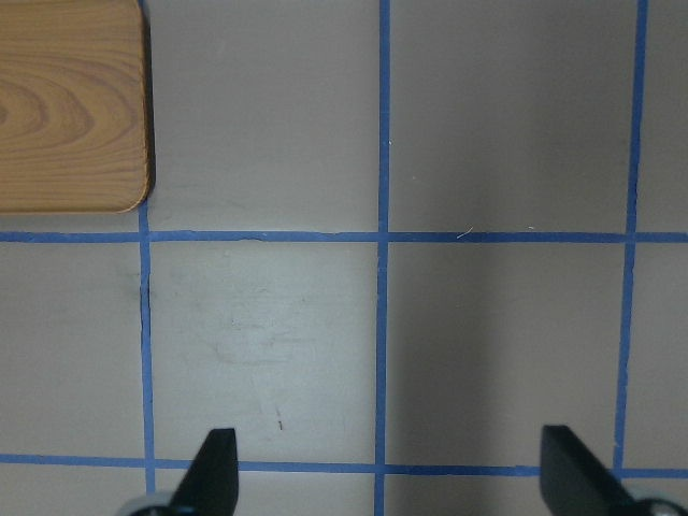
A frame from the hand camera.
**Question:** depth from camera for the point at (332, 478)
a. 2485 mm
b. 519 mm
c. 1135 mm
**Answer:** b. 519 mm

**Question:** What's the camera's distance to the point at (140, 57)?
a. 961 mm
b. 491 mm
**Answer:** b. 491 mm

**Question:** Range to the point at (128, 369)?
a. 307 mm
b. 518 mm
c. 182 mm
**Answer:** b. 518 mm

